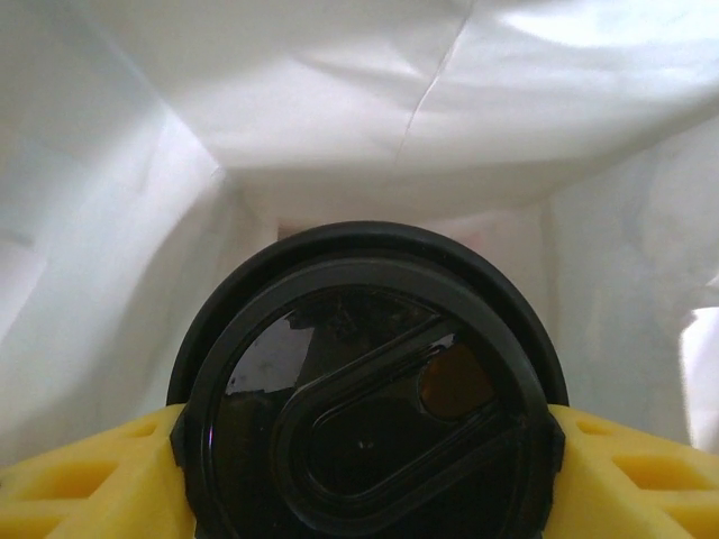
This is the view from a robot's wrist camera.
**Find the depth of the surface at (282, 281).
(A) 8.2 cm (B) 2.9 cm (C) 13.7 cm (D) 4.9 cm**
(A) 8.2 cm

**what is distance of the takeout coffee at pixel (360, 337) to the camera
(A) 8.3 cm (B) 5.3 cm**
(A) 8.3 cm

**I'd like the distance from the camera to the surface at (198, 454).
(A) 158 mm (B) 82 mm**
(B) 82 mm

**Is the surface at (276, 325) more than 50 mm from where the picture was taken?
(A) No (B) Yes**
(B) Yes

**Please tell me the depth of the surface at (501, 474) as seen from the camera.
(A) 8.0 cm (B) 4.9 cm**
(A) 8.0 cm

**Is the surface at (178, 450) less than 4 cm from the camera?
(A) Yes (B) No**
(B) No

